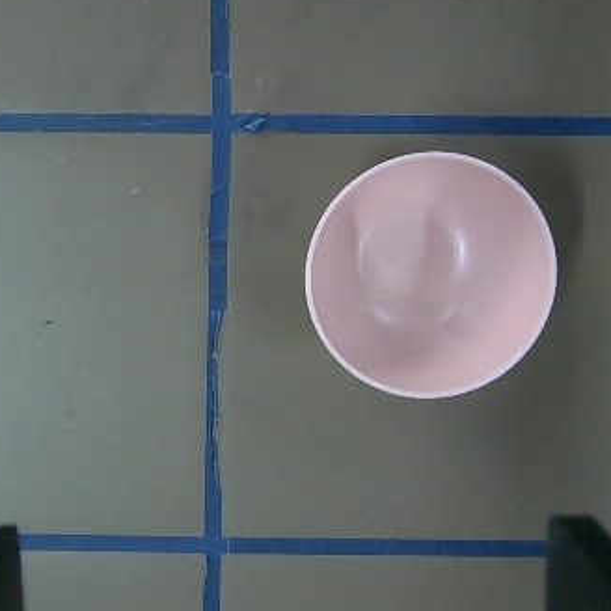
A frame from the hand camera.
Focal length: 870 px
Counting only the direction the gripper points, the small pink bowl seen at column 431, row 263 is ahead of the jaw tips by 30.1 centimetres.
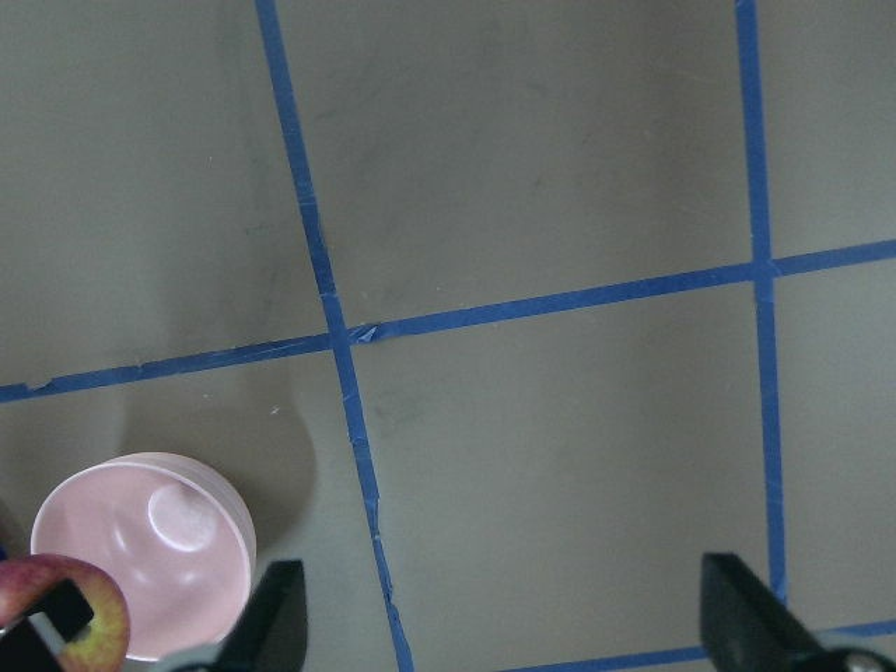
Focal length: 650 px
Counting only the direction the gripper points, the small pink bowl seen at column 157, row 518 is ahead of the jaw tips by 22.7 centimetres.
